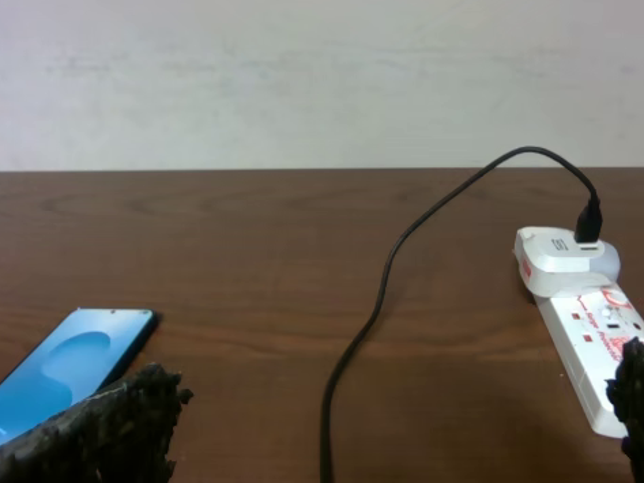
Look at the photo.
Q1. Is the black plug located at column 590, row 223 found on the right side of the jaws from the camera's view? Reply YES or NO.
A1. YES

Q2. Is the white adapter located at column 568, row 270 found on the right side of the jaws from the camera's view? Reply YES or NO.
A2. YES

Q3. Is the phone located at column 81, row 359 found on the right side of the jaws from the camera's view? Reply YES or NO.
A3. NO

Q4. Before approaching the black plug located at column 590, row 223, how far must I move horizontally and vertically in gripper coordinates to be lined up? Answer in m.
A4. right 0.155 m / down 0.057 m

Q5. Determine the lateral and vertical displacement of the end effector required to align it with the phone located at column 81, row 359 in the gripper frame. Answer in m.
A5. left 0.213 m / down 0.137 m

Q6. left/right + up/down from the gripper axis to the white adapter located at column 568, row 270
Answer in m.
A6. right 0.135 m / down 0.085 m

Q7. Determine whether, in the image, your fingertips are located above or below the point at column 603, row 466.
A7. above

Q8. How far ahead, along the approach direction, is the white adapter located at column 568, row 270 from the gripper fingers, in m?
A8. approximately 0.212 m

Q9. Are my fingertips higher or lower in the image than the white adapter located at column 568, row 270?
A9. lower

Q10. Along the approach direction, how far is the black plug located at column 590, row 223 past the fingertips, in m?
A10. approximately 0.234 m

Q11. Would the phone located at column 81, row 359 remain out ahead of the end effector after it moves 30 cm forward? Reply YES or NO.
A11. NO

